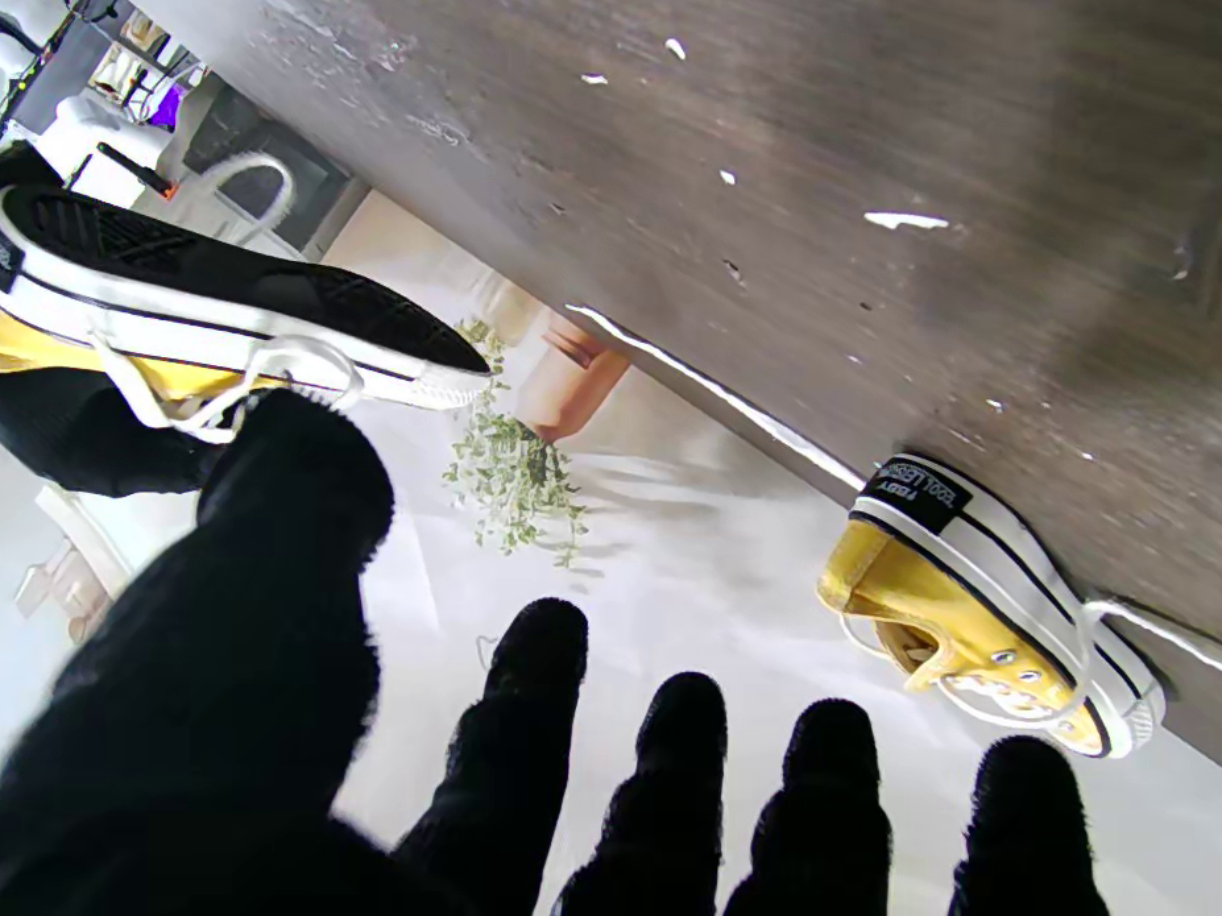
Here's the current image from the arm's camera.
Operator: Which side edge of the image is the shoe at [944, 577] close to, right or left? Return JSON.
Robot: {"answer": "right"}
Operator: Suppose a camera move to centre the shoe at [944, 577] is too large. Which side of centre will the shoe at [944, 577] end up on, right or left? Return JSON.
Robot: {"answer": "left"}
